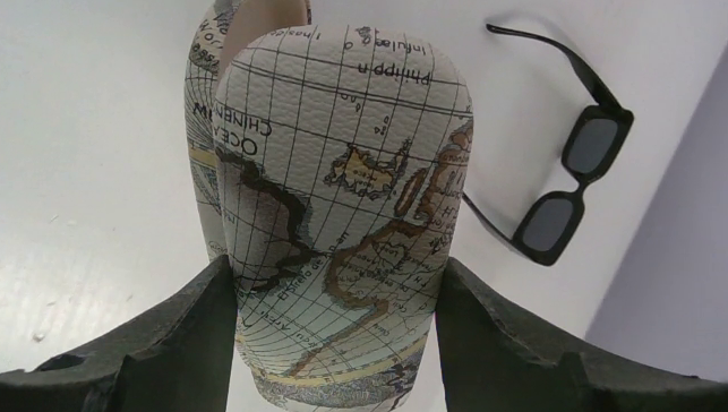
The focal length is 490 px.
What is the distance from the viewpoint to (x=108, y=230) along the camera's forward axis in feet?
0.796

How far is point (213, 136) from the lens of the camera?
11.0cm

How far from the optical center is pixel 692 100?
1.773ft

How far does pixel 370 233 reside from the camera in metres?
0.116

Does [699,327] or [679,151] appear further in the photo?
[679,151]

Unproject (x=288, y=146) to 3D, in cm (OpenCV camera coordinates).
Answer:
(-1.6, -1.3, 10.5)

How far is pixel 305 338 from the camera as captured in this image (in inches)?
5.29

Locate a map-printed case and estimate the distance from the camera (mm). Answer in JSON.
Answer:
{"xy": [341, 197], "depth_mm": 111}

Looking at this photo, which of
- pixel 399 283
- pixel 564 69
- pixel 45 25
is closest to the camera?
pixel 399 283

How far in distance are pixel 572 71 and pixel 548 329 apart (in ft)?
1.224

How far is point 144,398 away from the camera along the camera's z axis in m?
0.066

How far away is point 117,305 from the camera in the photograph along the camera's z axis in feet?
0.837

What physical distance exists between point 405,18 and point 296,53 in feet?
0.755

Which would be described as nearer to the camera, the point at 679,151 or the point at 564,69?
the point at 564,69

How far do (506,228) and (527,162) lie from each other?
0.190ft

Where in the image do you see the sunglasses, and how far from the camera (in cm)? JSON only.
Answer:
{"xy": [590, 146], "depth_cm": 41.4}

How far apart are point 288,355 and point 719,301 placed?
1.830ft

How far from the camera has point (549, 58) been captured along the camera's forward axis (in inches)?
15.39

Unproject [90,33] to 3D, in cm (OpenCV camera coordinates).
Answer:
(-12.5, -7.8, 21.5)
